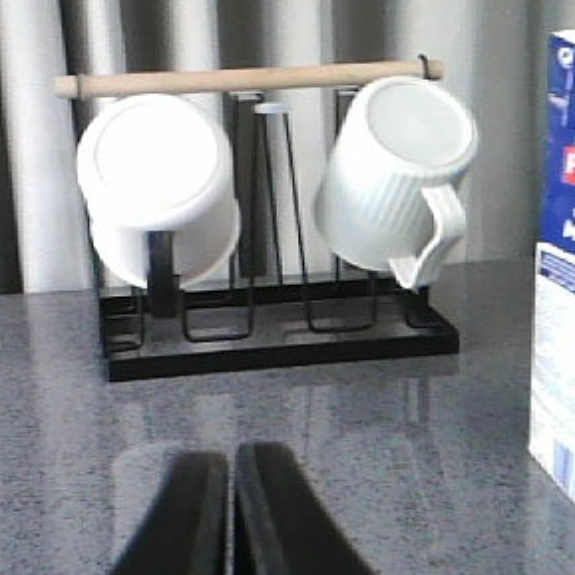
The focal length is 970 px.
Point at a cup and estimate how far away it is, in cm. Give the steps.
Location: (384, 205)
Endpoints: (368, 269), (436, 87)
Size in pixels = sqrt((436 - 368)^2 + (269 - 87)^2) = 194 px
Real size: about 11.8 cm
Distance = focal length * real size / size in pixels = 970 * 11.8 / 194 = 59.0 cm
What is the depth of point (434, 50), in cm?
75.4
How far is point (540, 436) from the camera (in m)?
0.456
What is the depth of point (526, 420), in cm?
50.7
